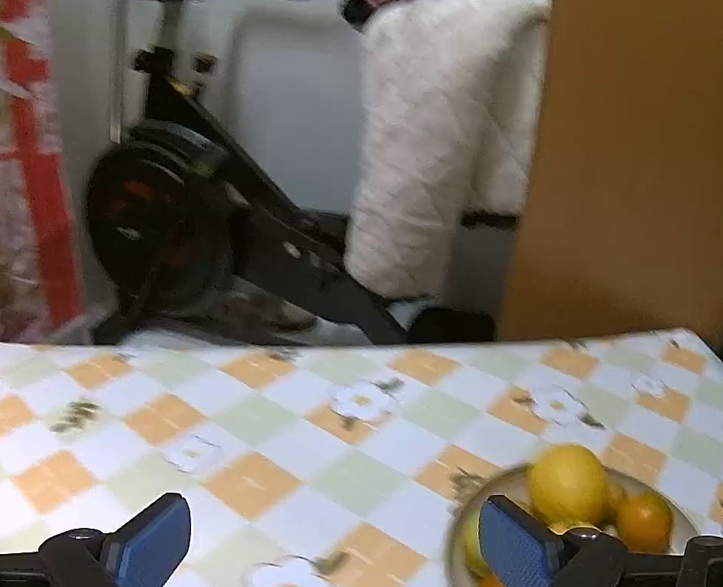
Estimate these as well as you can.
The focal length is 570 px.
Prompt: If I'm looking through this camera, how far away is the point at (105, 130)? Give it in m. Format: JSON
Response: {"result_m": 1.448}

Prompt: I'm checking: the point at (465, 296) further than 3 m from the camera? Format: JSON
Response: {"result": false}

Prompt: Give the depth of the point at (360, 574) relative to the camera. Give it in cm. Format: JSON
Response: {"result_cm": 33.2}

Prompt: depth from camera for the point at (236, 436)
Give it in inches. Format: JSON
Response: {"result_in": 17.4}

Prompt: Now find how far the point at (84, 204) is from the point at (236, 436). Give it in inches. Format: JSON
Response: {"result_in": 45.1}

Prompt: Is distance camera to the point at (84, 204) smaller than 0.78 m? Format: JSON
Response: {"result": false}

